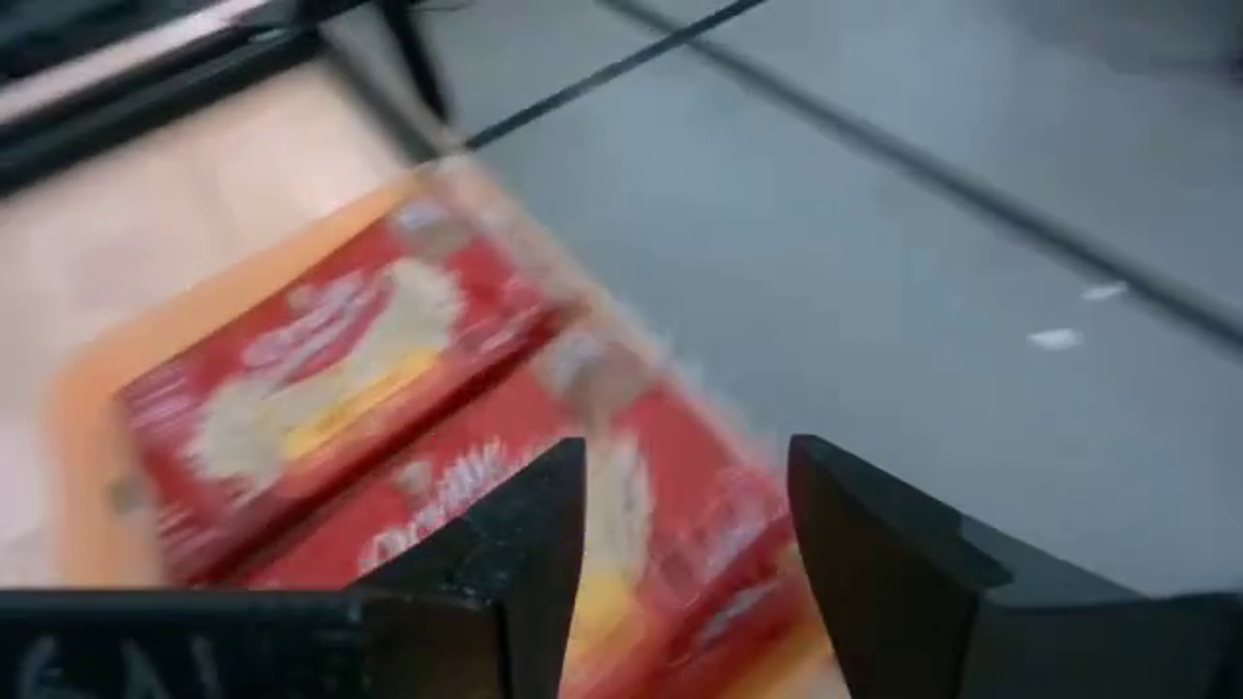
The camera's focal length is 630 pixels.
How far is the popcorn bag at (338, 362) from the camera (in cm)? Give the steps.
Real size ≈ 15.0 cm
Edge pixels: (156, 494), (497, 249)
Size in pixels = sqrt((497 - 156)^2 + (494 - 249)^2) = 420 px
Distance = focal length * real size / size in pixels = 630 * 15.0 / 420 = 22.5 cm
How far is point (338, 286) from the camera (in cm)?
25.4
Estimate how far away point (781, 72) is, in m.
1.84
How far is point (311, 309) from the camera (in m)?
0.25
